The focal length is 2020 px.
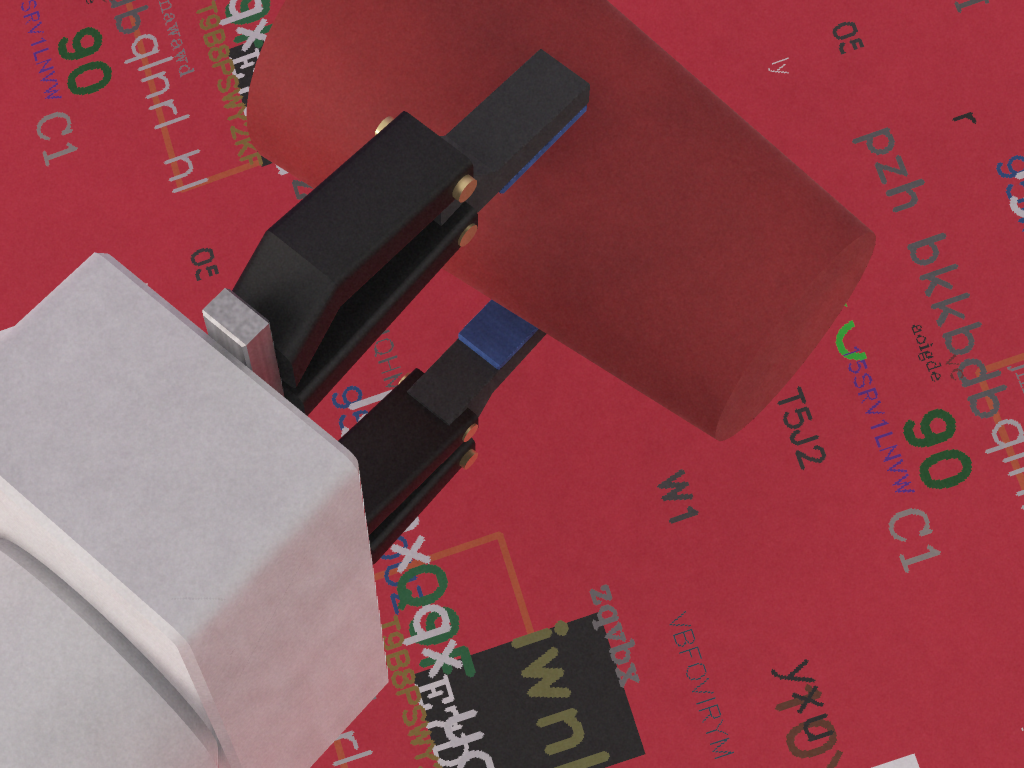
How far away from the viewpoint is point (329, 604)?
343mm

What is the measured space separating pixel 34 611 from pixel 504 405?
0.20m

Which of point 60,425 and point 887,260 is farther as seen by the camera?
point 887,260

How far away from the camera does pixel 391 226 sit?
0.32 metres

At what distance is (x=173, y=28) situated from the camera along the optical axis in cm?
54.8

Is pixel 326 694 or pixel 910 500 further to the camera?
pixel 910 500

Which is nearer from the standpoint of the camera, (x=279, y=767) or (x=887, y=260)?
(x=279, y=767)

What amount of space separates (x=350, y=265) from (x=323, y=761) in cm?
20.7

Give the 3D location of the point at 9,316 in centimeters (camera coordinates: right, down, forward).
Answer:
(-13.3, -1.8, 53.3)

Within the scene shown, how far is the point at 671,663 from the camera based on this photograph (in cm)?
48.5

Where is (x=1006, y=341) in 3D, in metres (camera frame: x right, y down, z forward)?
(0.121, -0.010, 0.492)

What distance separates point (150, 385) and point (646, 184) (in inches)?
4.07

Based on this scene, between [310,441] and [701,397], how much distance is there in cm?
9.1

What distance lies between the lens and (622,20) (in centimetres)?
38.9

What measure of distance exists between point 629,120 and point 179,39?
0.21 metres

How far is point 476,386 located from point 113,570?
0.13 meters

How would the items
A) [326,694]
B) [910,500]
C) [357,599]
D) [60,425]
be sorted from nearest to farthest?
[60,425] < [357,599] < [326,694] < [910,500]

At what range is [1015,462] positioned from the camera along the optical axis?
19.08 inches

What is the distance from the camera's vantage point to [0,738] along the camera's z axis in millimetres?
320

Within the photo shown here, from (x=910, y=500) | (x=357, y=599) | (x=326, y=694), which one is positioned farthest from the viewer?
(x=910, y=500)

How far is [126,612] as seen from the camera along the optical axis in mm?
309

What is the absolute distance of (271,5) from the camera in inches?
21.46

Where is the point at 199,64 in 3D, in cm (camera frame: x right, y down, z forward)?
(-8.4, -8.6, 54.4)
